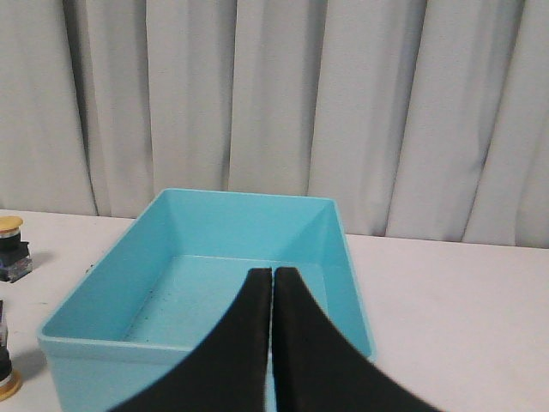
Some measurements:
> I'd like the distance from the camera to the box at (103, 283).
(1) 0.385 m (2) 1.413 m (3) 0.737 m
1
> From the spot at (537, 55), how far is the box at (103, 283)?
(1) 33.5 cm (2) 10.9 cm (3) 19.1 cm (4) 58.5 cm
4
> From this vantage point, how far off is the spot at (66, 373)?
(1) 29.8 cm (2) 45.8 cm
1
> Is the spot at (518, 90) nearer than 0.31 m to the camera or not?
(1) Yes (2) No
2
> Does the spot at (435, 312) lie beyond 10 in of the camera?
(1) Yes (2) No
1
